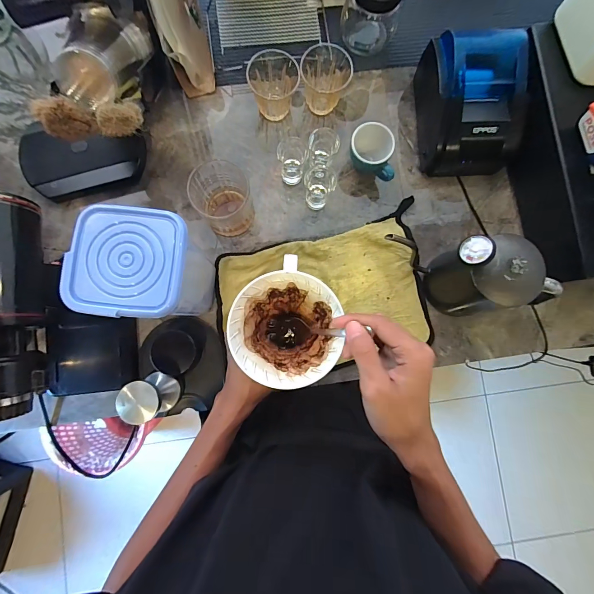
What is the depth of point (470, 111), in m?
0.438
